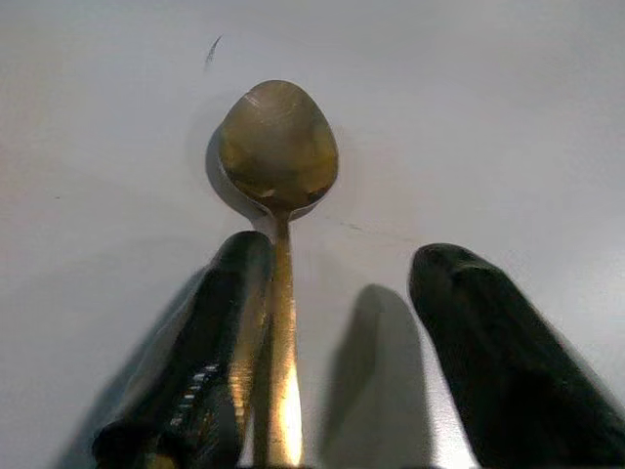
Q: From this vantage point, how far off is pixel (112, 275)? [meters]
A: ~0.107 meters.
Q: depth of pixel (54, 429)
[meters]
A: ~0.086 meters.
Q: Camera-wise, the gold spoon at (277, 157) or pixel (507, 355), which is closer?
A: Pixel (507, 355).
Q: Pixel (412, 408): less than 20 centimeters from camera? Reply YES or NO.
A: YES.
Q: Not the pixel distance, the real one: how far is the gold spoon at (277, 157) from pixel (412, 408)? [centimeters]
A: ~7.9 centimeters.
